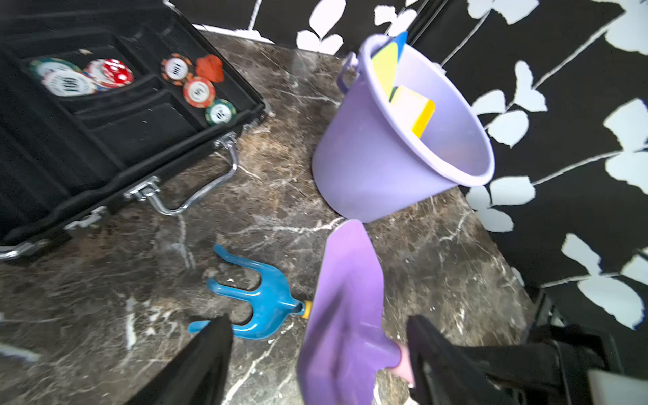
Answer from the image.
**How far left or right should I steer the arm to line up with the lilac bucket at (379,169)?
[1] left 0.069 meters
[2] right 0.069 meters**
[2]

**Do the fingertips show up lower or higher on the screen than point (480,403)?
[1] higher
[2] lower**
[1]

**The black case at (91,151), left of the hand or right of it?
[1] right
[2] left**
[2]

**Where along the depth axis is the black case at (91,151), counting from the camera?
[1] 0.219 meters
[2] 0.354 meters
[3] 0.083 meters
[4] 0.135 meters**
[1]

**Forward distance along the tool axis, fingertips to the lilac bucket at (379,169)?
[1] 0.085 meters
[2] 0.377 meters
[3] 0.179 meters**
[3]

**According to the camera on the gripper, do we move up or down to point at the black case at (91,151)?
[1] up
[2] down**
[1]

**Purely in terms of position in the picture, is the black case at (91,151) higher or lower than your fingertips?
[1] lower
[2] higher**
[2]

